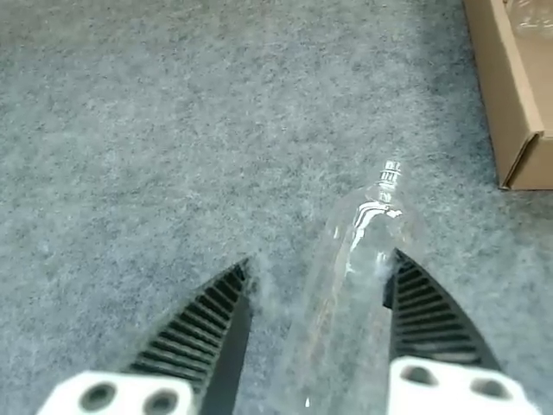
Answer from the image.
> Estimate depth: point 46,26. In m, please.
Estimated at 0.340m.
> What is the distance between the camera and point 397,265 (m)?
Looks like 0.125m.
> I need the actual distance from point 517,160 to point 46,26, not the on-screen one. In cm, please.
They're about 37.6cm apart.
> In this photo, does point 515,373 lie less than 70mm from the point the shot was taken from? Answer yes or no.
No
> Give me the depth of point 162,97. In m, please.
Around 0.264m.
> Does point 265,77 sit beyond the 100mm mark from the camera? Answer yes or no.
Yes
